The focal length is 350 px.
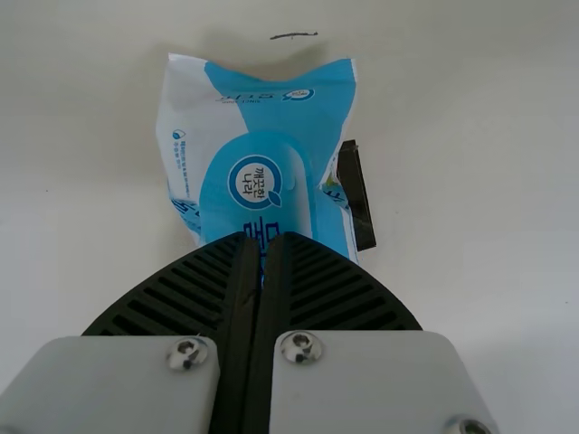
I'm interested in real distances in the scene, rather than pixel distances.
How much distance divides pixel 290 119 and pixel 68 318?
170 millimetres

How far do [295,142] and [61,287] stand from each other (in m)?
0.158

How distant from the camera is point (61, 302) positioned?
0.195 meters

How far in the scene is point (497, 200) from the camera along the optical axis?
185mm

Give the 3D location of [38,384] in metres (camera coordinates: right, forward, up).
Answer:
(-0.044, 0.061, -0.030)

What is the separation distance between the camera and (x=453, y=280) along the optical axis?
19.4cm

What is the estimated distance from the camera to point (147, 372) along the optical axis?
62 mm

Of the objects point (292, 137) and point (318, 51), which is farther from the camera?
point (318, 51)

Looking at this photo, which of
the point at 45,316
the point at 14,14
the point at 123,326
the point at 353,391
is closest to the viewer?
the point at 353,391

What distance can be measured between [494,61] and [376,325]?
0.157m

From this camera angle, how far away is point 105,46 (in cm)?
17.1

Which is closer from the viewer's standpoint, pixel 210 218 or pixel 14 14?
pixel 210 218

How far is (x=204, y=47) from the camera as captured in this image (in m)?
0.171

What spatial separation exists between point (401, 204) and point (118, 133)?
0.495 feet

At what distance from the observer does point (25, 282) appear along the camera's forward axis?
19.3cm

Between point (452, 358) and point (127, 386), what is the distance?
58 mm

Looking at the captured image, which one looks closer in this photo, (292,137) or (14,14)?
(292,137)

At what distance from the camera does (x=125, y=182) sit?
0.601ft

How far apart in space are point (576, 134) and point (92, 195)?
0.253 m

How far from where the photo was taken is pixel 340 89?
0.138m

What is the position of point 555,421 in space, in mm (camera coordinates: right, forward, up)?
(160, 211, -126)

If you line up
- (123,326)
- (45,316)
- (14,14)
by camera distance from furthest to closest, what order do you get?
(45,316) → (14,14) → (123,326)

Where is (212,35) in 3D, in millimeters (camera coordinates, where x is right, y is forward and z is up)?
(-38, 170, 85)
